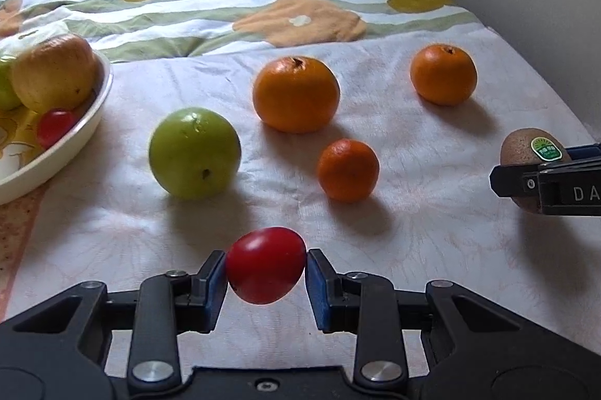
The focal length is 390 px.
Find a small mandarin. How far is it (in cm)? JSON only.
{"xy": [348, 162], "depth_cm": 21.4}
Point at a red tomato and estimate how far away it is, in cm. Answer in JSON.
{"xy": [266, 263], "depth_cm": 13.1}
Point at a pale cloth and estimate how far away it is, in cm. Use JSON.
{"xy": [431, 227], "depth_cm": 21.3}
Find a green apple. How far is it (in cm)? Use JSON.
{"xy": [195, 152], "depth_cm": 20.6}
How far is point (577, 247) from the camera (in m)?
0.19
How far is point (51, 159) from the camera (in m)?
0.22
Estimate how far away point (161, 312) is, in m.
0.08
